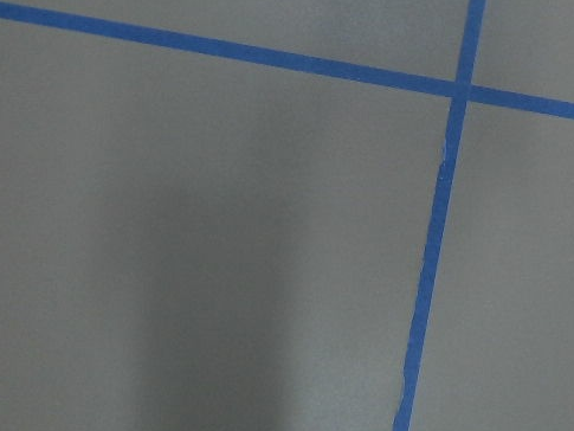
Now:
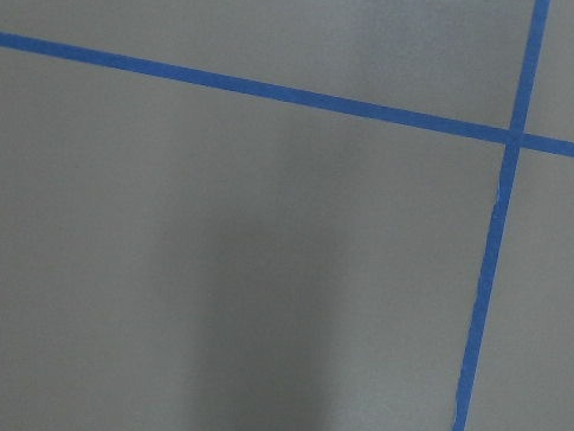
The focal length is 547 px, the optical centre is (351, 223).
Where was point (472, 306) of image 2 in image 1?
[419, 274]
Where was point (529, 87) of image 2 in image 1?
[476, 34]
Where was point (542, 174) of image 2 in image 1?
[491, 130]
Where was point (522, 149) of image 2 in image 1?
[469, 103]
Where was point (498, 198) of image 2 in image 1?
[445, 157]
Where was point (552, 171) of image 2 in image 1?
[501, 126]
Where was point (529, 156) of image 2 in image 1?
[477, 111]
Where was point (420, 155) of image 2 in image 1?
[359, 112]
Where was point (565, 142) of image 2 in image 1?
[515, 94]
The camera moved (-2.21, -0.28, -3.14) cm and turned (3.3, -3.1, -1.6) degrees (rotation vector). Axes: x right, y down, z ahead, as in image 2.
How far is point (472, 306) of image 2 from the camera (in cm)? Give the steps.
Match in image 1: (419, 274)
Lens distortion: small
Without the rotation = (419, 274) rotated by (-3.3, 3.1, 1.6) degrees = (448, 309)
Disparity in x = 448 - 472 = -24 px
Pixels from centre = 448 - 351 = 97 px
Depth = (focal length × move right - pixels from centre × move ahead) / disparity = (547 × (-2.21) - 97 × (-3.14)) / (-24) = (-1208.87 - (-304.58)) / (-24) = -904.29 / (-24) = 37.7 cm
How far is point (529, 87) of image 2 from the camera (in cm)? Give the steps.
Match in image 1: (476, 34)
Lens distortion: small
Without the rotation = (476, 34) rotated by (-3.3, 3.1, 1.6) degrees = (510, 70)
Disparity in x = 510 - 529 = -19 px
Pixels from centre = 510 - 351 = 159 px
Depth = (focal length × move right - pixels from centre × move ahead) / disparity = (547 × (-2.21) - 159 × (-3.14)) / (-19) = (-1208.87 - (-499.26)) / (-19) = -709.61 / (-19) = 37.3 cm
